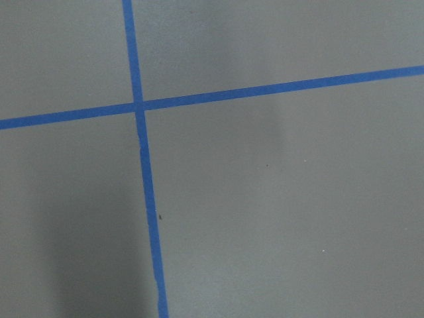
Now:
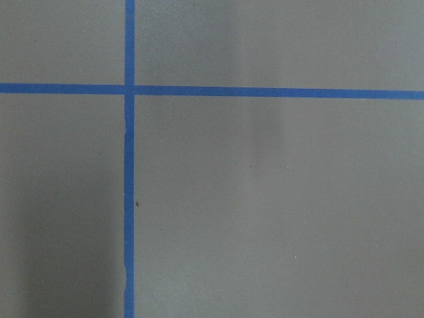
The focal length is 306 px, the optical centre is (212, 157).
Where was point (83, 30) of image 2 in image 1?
[88, 55]
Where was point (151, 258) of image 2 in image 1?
[180, 268]
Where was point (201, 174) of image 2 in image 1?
[219, 180]
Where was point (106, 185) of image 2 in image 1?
[128, 202]
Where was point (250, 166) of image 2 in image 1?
[266, 166]
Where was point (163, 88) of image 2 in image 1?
[171, 100]
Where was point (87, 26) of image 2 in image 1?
[91, 50]
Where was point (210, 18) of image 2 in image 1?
[209, 24]
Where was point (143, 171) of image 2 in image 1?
[162, 184]
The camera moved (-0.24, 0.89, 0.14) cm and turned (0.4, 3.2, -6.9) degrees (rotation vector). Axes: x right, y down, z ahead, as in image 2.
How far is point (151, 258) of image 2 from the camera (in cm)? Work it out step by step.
Same point in image 1: (180, 268)
Lens distortion: small
With the camera's turn undone = (180, 268) rotated by (-0.4, -3.2, 6.9) degrees = (149, 266)
Disparity in y = 266 - 258 = 8 px, too small to triangulate
Depth by eye ≈ 32.2 cm
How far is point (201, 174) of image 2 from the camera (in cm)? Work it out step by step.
Same point in image 1: (219, 180)
Lens distortion: small
With the camera's turn undone = (219, 180) rotated by (-0.4, -3.2, 6.9) degrees = (199, 182)
Disparity in y = 182 - 174 = 8 px, too small to triangulate
Depth by eye ≈ 33.2 cm
